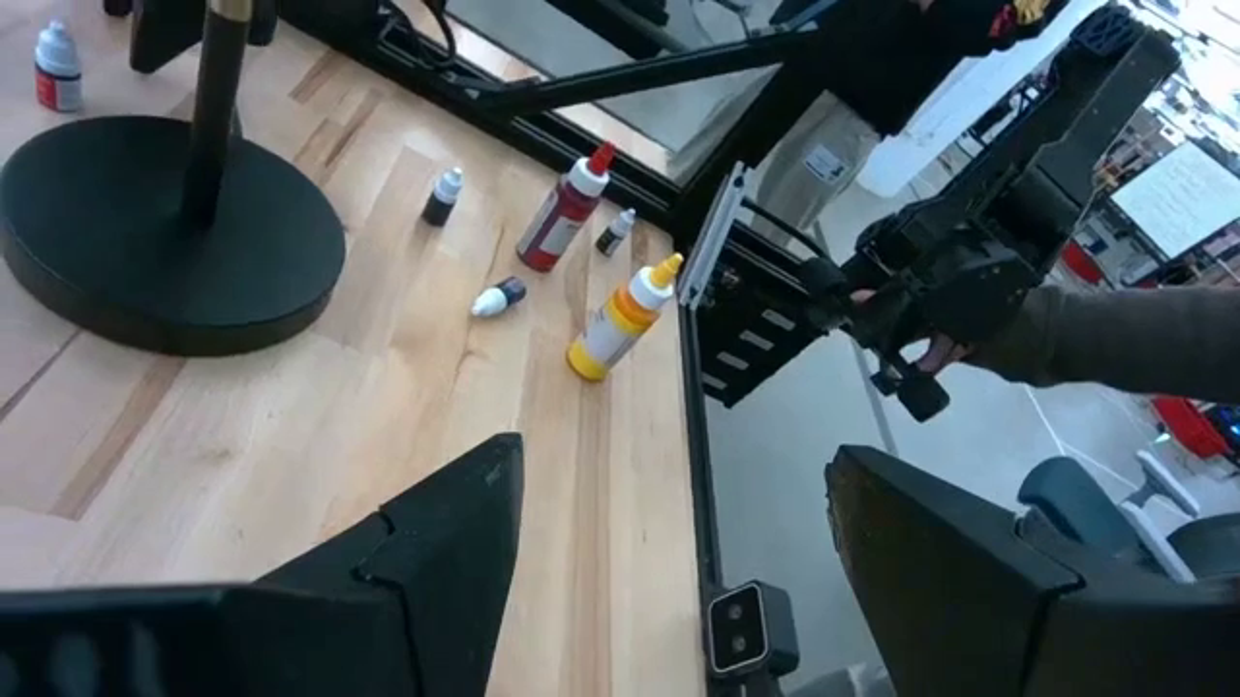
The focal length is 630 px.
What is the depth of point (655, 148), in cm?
77.8
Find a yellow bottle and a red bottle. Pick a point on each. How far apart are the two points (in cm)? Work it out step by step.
Yellow bottle: pixel (620, 322), depth ≈ 42.9 cm
Red bottle: pixel (564, 210), depth ≈ 46.9 cm
Difference in the image plane ≈ 9.6 cm
Depth difference = 46.9 - 42.9 = 4.0 cm
Distance = sqrt(difference in the image plane^2 + depth difference^2) = sqrt(9.6^2 + 4.0^2) = 10.4 cm
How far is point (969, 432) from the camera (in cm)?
301.8
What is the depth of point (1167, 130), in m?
3.42
